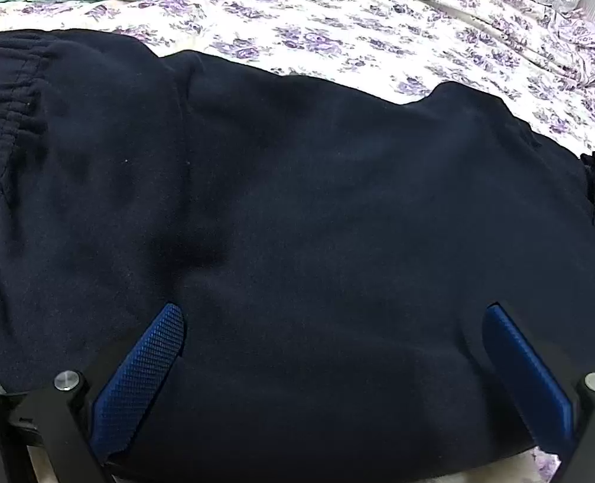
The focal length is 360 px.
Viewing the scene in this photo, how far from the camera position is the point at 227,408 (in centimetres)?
9.6

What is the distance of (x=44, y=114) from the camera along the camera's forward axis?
0.332ft

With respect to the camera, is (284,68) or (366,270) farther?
(284,68)

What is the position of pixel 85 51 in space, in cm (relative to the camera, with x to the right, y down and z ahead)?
(-8.4, -7.0, 10.9)

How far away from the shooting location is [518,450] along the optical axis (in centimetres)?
9.6

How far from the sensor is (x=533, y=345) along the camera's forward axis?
8.0 cm

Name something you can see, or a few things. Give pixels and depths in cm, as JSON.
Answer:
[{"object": "bed", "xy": [364, 12], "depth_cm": 46.0}, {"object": "pants", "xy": [275, 242], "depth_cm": 13.4}]

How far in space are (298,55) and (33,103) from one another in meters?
0.24

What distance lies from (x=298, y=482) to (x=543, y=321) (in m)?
0.12

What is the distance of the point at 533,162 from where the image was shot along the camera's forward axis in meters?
0.20

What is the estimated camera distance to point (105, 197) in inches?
4.29

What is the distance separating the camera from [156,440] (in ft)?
0.28

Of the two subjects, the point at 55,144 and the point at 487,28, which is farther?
the point at 487,28

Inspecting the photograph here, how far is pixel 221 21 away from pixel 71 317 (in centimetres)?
31.2

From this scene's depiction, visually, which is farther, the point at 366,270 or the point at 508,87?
the point at 508,87

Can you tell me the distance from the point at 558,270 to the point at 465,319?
0.07 metres

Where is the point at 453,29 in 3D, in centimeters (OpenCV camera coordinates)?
(25.5, -35.0, 48.8)

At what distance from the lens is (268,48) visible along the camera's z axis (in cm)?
27.9
